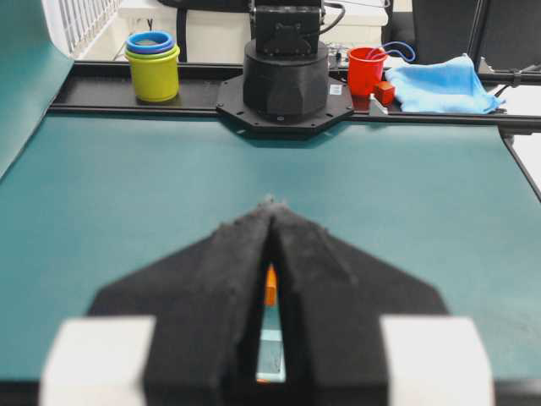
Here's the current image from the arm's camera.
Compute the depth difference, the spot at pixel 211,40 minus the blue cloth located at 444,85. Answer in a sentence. The gap is 0.776 m.
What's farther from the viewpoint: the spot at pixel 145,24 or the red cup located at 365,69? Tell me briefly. The spot at pixel 145,24.
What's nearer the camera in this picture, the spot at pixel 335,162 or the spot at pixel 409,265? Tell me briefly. Closer: the spot at pixel 409,265
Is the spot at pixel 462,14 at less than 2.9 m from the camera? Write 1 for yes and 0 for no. 1
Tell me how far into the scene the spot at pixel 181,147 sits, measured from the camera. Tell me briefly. Close to 0.745 m.
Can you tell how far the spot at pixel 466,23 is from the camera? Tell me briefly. Roughly 1.525 m.
